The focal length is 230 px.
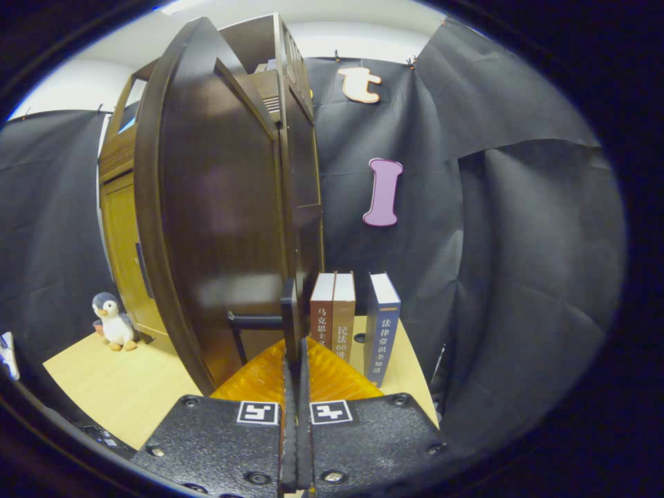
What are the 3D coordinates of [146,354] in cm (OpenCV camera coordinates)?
(-57.2, 38.8, 43.5)

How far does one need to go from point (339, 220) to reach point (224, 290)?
78.0 cm

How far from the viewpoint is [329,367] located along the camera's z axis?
0.336 ft

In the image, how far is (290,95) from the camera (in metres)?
0.326

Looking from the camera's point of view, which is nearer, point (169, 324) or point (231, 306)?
point (169, 324)

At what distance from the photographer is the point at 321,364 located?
0.350 feet

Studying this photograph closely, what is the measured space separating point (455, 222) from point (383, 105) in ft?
2.243

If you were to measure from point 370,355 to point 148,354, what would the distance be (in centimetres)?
66.8

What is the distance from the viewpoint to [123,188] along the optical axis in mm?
334

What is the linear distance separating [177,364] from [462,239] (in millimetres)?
1226

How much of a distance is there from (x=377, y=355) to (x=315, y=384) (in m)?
0.378

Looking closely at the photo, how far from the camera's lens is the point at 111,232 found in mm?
362

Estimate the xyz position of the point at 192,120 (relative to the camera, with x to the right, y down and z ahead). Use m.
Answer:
(-0.068, -0.079, 0.079)

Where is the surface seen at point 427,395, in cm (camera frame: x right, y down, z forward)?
(23.8, 36.9, 36.6)

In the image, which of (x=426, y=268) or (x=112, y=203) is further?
(x=426, y=268)

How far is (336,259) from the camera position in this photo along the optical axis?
917 millimetres

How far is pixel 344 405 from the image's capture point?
0.207ft

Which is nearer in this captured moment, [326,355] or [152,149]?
[152,149]

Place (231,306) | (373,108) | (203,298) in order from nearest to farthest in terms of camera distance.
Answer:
(203,298)
(231,306)
(373,108)

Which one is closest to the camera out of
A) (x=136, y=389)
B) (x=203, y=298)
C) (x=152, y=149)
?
(x=152, y=149)

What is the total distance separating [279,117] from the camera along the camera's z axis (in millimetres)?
289

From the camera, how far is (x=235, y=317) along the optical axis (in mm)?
128

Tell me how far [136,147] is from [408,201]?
94.2 cm
